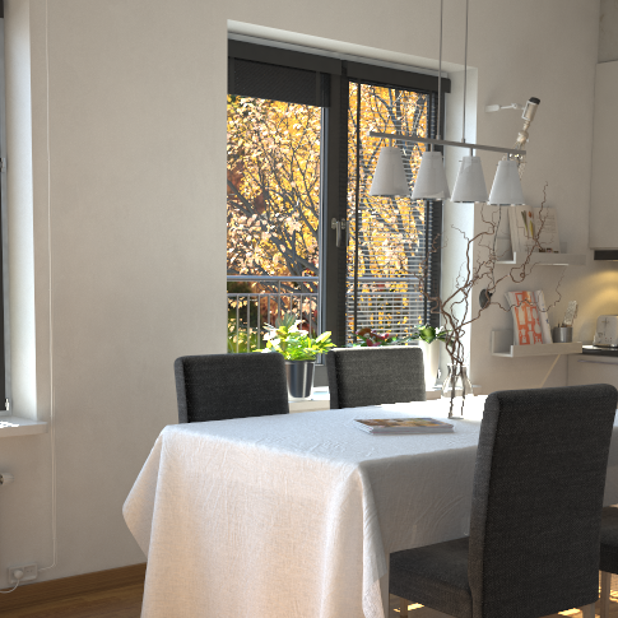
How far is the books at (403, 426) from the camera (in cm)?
359.5
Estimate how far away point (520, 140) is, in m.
5.537
